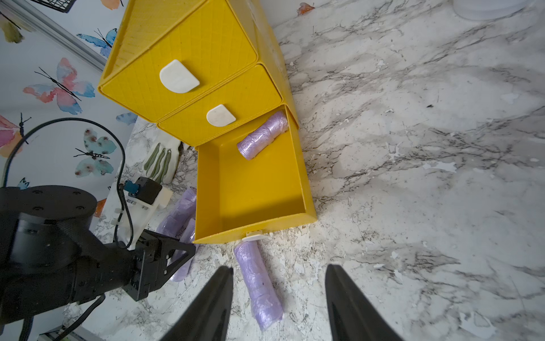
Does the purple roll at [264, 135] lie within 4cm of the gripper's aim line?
Yes.

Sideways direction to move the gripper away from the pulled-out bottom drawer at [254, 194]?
Right.

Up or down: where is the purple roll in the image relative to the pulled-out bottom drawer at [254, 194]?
Up.

